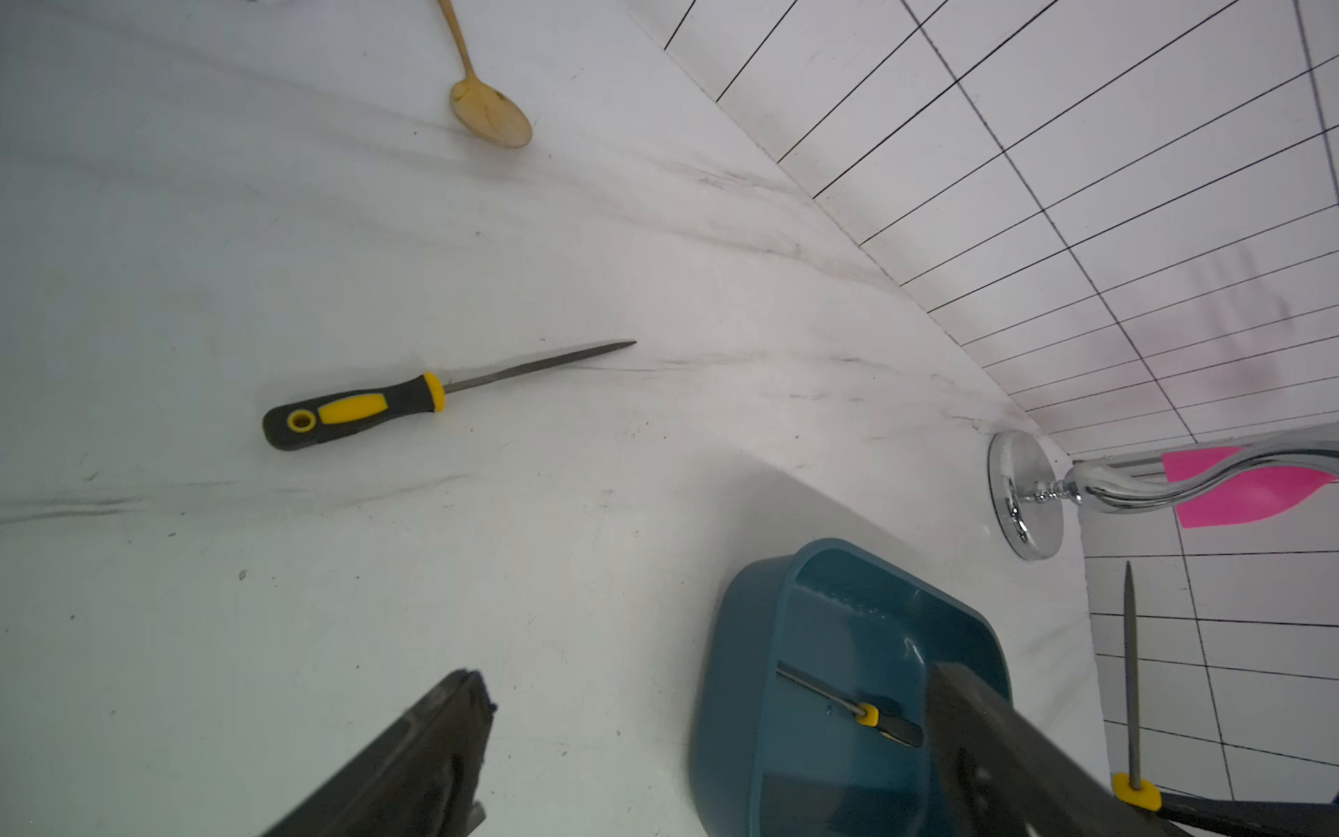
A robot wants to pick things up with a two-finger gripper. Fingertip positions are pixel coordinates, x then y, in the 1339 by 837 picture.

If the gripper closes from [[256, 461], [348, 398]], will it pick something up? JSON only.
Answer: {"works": false, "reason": "finger_hits_object"}

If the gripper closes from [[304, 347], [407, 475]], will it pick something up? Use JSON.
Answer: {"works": true}

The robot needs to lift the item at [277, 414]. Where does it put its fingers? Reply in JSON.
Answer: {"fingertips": [[345, 368], [377, 459]]}

